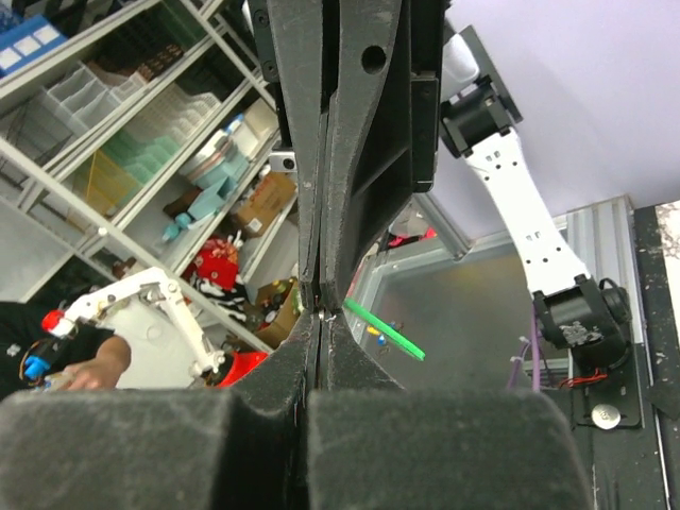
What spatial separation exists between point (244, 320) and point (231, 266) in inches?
11.45

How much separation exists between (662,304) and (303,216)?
592 mm

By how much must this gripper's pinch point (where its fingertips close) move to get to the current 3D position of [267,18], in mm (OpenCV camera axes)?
(-22, -108, 4)

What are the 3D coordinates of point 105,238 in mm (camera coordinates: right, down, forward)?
(-1011, -80, 1765)

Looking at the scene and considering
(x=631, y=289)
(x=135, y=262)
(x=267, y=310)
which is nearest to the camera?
(x=631, y=289)

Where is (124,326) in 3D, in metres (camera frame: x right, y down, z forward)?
(-1.090, 0.346, 2.070)

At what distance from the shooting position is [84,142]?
1.732m

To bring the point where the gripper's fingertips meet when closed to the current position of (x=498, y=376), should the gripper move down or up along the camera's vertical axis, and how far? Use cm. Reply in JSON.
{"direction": "down", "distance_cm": 15.7}

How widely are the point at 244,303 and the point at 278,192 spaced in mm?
708

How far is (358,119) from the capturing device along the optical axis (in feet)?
0.439

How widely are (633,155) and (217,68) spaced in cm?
249.5

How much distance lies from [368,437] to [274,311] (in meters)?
2.252

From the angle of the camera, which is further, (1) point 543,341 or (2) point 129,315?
(2) point 129,315

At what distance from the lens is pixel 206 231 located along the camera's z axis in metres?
2.036

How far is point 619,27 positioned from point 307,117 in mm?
568

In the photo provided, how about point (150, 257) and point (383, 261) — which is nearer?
point (383, 261)

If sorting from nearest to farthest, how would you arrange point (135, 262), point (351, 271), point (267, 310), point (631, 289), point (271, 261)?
1. point (351, 271)
2. point (631, 289)
3. point (135, 262)
4. point (267, 310)
5. point (271, 261)

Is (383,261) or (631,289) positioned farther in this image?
(383,261)

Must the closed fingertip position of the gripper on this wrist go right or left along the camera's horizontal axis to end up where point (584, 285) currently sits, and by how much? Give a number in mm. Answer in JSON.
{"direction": "right", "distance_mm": 268}

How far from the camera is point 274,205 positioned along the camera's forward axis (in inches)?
93.95

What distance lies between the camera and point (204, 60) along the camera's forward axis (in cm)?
251.3

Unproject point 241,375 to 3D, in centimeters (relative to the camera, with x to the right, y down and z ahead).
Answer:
(-23.6, 27.6, 97.3)

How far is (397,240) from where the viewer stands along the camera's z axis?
214.9 centimetres

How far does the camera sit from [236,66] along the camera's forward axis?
2457 mm

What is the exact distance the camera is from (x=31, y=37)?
1666 mm

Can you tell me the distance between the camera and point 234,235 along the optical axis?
216.8 centimetres

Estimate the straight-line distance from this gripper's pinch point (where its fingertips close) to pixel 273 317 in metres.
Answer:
2.084
